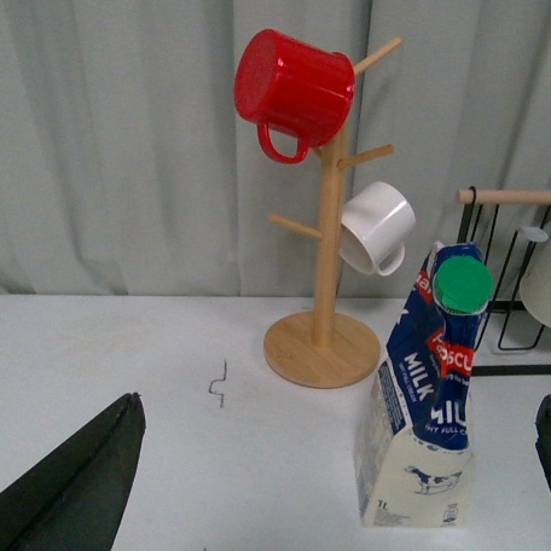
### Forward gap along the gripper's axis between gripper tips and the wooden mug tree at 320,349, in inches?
13.4 in

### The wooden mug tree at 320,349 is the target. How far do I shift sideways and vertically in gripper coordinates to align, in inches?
1.1 in to the right / 9.3 in down

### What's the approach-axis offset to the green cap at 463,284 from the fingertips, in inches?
5.9 in

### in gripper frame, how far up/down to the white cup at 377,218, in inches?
3.7 in down

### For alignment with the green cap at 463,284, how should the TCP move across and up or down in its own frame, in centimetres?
8.6 cm to the right / 5.4 cm down

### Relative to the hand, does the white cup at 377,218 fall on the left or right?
Right

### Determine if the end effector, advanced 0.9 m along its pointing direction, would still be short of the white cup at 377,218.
No

